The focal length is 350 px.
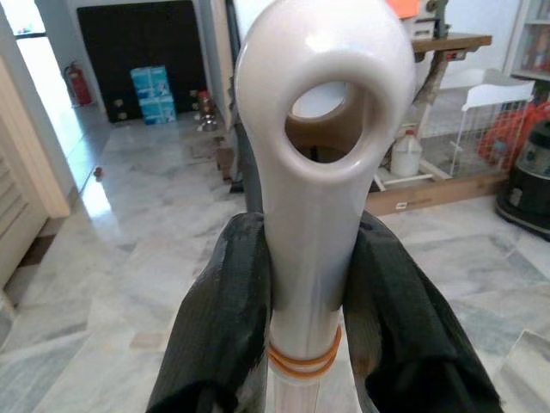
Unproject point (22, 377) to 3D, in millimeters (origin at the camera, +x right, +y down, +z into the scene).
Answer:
(-725, 481, 988)

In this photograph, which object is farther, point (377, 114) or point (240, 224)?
point (240, 224)

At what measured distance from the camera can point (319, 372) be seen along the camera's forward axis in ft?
0.352

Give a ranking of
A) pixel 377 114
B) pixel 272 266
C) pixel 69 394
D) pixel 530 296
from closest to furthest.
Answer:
pixel 377 114, pixel 272 266, pixel 69 394, pixel 530 296

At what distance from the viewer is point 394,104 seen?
0.060 metres

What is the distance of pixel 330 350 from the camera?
0.341 ft

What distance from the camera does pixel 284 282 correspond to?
3.25 inches

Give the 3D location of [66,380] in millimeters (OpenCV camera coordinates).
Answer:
(-592, 483, 970)

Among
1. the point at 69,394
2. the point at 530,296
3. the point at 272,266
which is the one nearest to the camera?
the point at 272,266

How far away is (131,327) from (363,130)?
122.9cm

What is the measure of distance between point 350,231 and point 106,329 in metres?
1.249

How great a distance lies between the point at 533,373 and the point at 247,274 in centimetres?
118.0

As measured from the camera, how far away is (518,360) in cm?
96.2

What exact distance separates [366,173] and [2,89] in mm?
1850

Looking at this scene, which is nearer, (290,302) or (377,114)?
(377,114)

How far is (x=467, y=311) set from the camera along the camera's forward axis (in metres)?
1.107

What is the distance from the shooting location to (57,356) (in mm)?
1041

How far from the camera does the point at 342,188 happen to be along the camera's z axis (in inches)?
2.51

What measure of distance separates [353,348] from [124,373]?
1.100m

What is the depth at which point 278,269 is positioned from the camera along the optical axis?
81mm

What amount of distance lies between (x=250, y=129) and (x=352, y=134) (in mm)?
22

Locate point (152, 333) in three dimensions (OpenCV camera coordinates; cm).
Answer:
(-39.8, 39.6, 109.4)

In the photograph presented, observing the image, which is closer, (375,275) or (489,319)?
(375,275)
